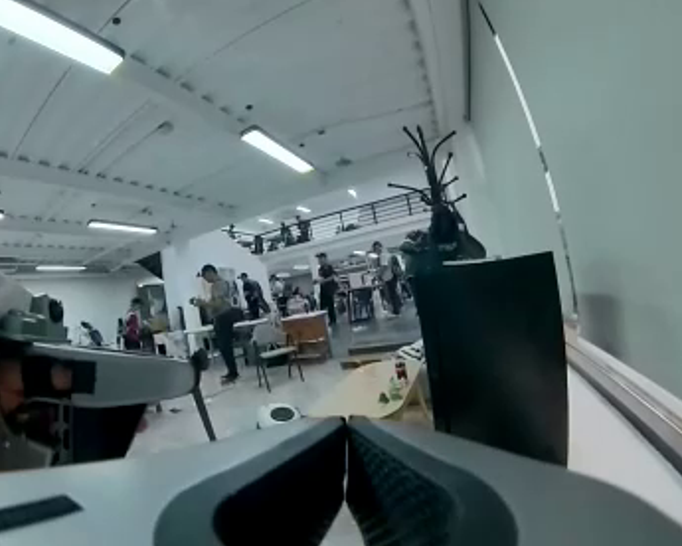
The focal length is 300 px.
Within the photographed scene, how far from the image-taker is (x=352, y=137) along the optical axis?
3777mm

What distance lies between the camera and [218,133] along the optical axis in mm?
3094

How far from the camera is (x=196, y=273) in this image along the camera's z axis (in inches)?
197.72

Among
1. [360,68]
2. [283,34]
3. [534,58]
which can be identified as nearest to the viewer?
[534,58]

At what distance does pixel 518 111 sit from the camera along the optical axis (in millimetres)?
1275

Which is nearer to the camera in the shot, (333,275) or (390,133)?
(390,133)

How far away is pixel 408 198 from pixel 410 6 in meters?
2.85

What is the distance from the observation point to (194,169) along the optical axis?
3804mm

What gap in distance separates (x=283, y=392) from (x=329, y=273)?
197.6 cm

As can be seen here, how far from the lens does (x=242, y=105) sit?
2728mm

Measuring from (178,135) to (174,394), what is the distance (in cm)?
362.8

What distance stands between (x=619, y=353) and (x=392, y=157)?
4.22m

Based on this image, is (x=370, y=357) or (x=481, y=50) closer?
(x=481, y=50)

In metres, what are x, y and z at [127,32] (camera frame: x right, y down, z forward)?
(-1.504, -1.666, 1.501)

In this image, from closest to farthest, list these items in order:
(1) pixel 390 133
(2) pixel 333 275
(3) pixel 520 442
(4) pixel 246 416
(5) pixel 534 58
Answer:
(3) pixel 520 442 → (5) pixel 534 58 → (4) pixel 246 416 → (1) pixel 390 133 → (2) pixel 333 275

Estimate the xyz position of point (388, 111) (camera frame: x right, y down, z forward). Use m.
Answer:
(0.547, -1.910, 3.255)

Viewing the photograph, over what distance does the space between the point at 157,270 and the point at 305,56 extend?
15.076 feet

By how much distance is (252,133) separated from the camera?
8.710 feet

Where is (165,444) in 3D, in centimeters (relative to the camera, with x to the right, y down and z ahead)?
(-162.8, 156.0, 231.6)

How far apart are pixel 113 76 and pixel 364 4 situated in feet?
6.27

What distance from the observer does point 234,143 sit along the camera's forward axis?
132.87 inches

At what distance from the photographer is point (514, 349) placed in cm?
75.0
